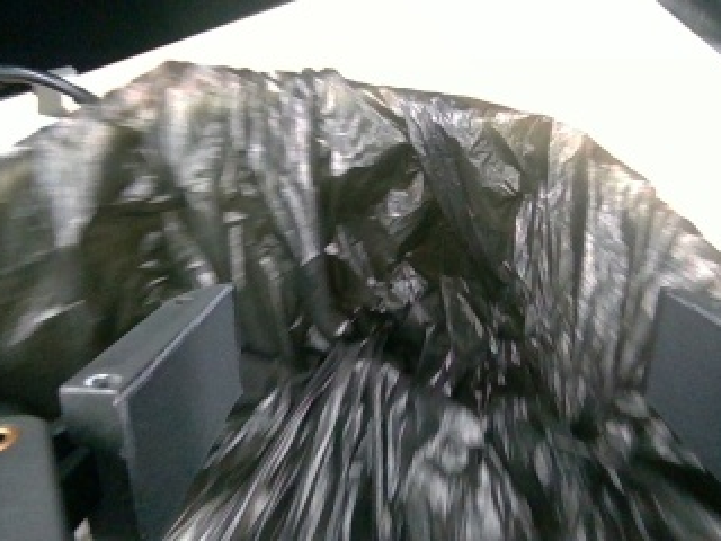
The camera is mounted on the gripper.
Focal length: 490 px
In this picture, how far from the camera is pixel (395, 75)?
0.407m.

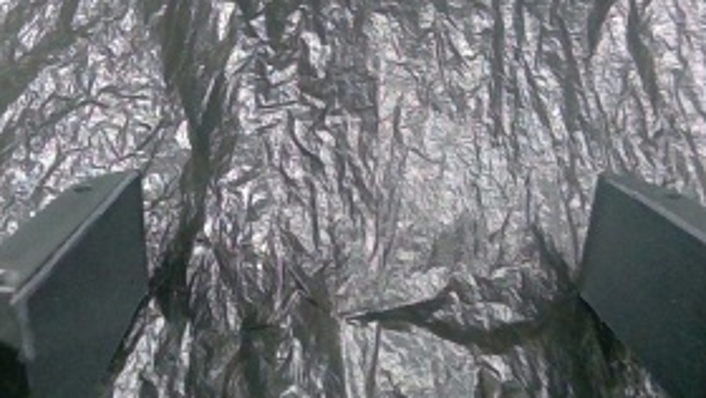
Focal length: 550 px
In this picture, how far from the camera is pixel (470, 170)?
0.124m.

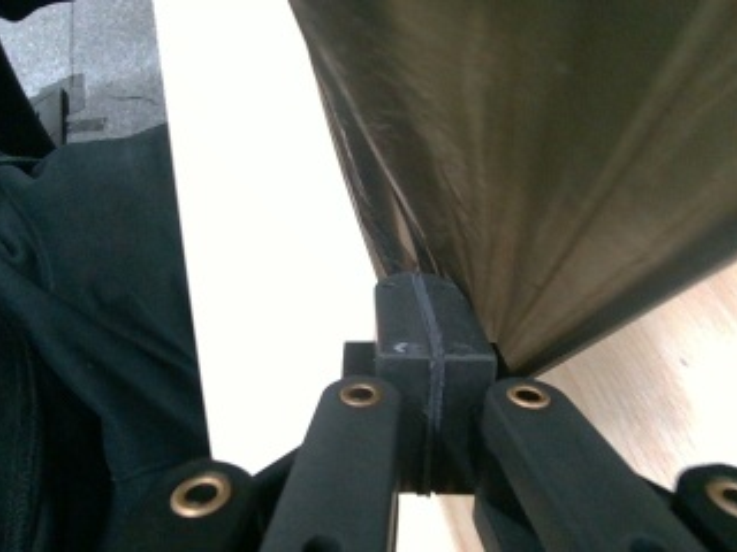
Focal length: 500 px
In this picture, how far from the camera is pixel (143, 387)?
0.232m.

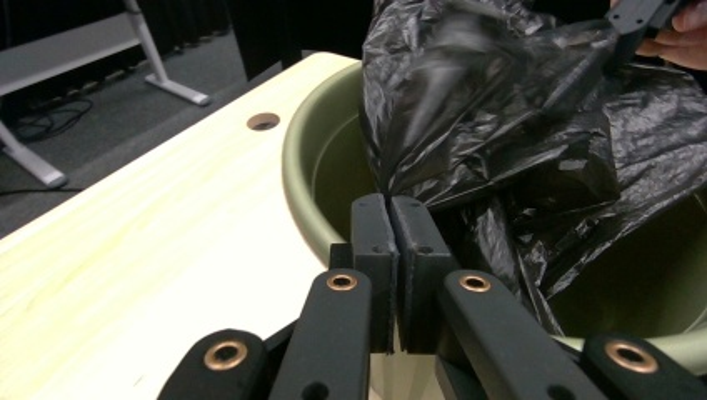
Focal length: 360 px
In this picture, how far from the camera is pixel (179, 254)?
0.373m.

